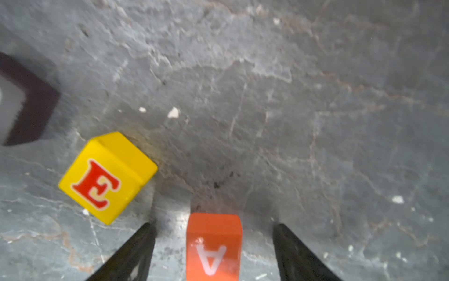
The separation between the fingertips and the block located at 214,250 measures 1.9 cm.
